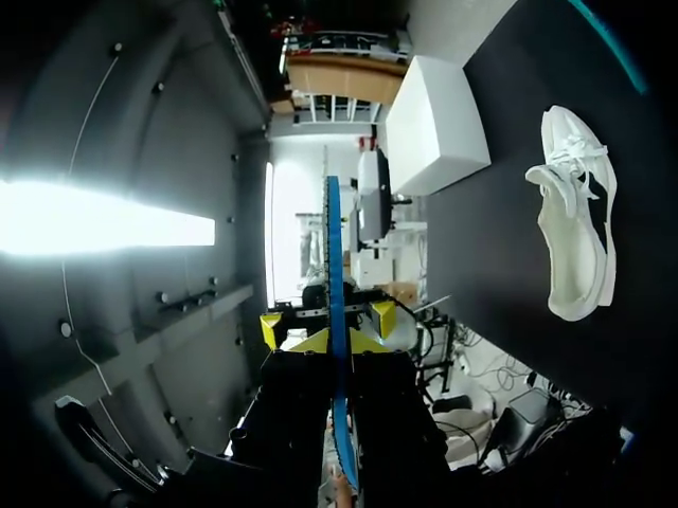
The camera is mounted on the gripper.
What distance is the surface at column 308, row 146 from the camera at?
A) 4.45m
B) 2.91m
C) 6.81m
A)
What is the true 3D distance from the surface at column 480, row 306 to the surface at column 210, row 421?
A) 8.63m
B) 4.61m
B)
The surface at column 210, row 421: less than 5m from camera?
A) Yes
B) No
A)
Which is further off, the surface at column 296, row 221 or the surface at column 480, row 306?
A) the surface at column 296, row 221
B) the surface at column 480, row 306
A)
Report the depth value at the surface at column 209, row 349.
A) 2.10m
B) 5.01m
C) 3.24m
C)
